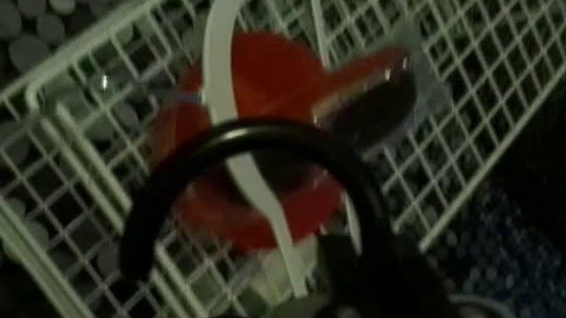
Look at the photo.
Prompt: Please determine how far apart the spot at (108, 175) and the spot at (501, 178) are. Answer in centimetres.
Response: Best guess: 84.3 centimetres.

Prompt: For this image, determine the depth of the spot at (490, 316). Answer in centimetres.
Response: The spot at (490, 316) sits about 13.2 centimetres away.

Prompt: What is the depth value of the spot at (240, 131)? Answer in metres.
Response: Around 0.153 metres.

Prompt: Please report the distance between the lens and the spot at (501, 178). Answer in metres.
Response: Looks like 1.122 metres.

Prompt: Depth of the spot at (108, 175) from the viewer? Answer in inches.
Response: I'd say 15.2 inches.

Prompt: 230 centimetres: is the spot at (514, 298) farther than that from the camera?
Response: nope

